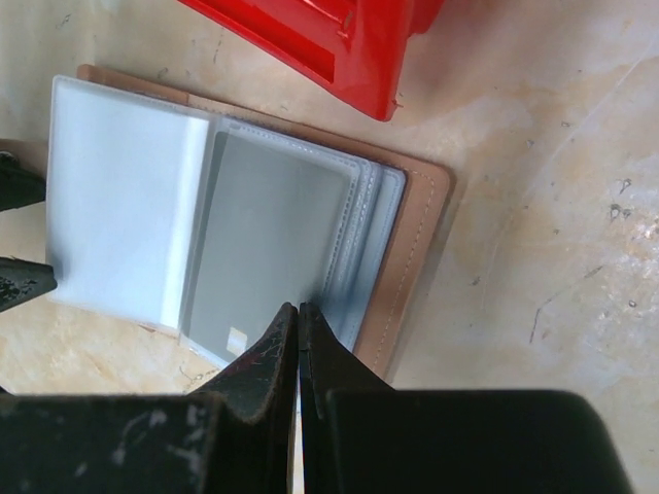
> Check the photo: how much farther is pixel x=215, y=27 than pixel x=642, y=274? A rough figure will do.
Approx. 39 millimetres.
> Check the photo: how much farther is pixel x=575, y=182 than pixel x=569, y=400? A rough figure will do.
Approx. 91 millimetres.
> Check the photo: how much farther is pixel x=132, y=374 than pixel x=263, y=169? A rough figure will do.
Approx. 68 millimetres.
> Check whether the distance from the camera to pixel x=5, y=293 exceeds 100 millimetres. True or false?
True.
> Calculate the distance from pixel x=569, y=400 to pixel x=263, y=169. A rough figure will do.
Approx. 134 millimetres.
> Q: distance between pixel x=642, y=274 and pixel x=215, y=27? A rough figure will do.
Approx. 160 millimetres.
